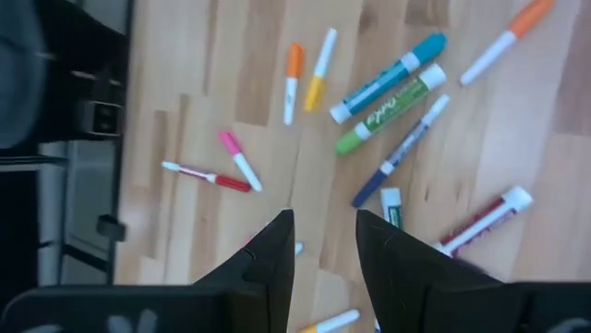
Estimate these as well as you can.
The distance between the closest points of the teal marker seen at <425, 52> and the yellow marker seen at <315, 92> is 2 centimetres.
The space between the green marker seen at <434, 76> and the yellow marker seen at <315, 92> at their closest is 4 centimetres.
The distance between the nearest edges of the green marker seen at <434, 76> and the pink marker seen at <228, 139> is 10 centimetres.
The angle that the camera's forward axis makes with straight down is 22 deg.
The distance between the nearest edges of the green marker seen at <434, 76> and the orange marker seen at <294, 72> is 6 centimetres.
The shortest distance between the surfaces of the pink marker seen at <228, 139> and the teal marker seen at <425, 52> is 11 centimetres.
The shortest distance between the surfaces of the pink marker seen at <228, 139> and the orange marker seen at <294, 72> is 6 centimetres.
